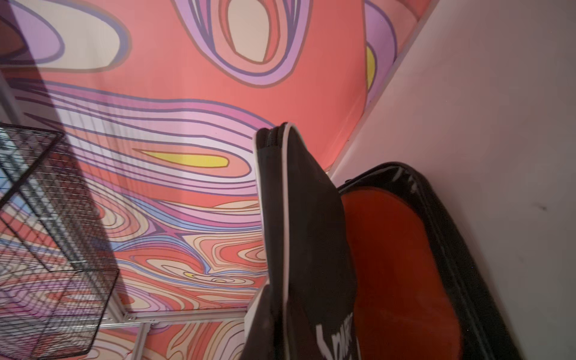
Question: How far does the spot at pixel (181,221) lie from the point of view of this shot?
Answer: about 45.9 centimeters

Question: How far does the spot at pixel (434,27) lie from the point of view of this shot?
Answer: about 20.4 centimeters

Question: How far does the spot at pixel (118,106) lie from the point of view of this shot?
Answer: about 28.0 centimeters

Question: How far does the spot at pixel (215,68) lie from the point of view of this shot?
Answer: about 26.1 centimeters

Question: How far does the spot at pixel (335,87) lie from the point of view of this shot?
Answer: about 29.1 centimeters

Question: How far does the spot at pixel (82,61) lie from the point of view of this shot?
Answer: about 24.2 centimeters

